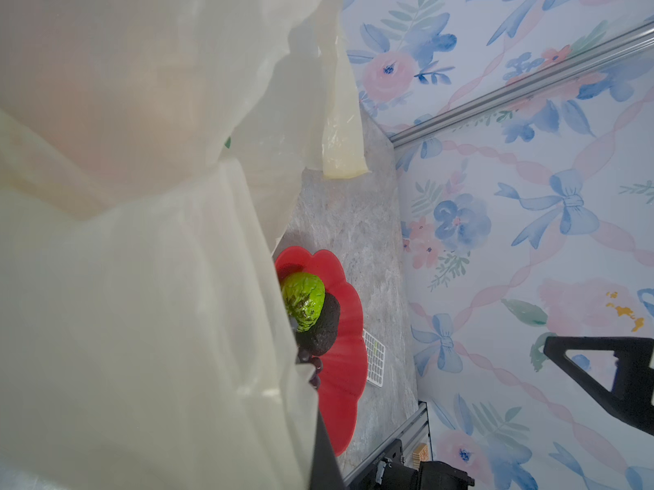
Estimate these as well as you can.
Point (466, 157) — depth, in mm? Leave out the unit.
807
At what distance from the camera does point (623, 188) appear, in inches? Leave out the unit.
24.6
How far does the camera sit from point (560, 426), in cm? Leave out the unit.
61.7
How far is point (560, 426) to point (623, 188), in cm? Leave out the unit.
48.5
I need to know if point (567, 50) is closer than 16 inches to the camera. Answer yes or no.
No.
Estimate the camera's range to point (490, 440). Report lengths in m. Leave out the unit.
0.680
